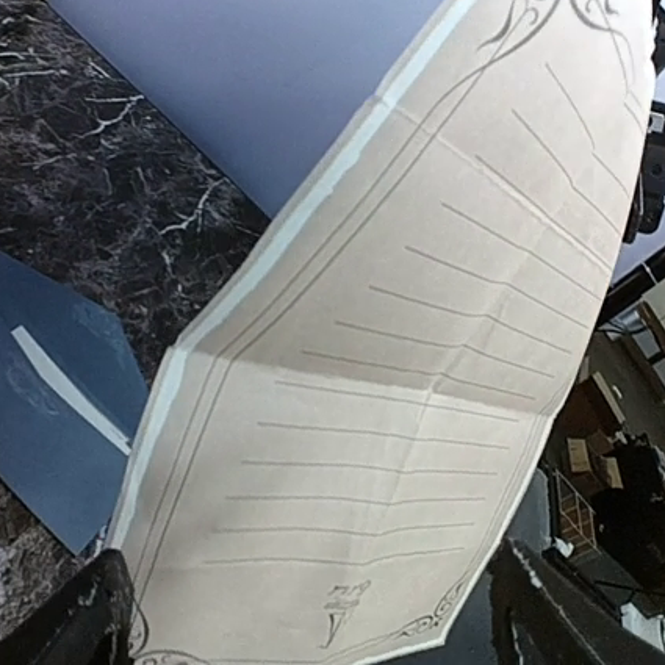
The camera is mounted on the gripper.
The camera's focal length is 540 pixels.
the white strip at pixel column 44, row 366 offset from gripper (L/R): Left 7.9 in
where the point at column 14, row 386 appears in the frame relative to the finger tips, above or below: Above
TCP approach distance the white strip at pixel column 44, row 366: 10.2 in
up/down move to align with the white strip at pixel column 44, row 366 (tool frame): Down 4.7 in
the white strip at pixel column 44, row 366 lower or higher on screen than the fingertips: Higher
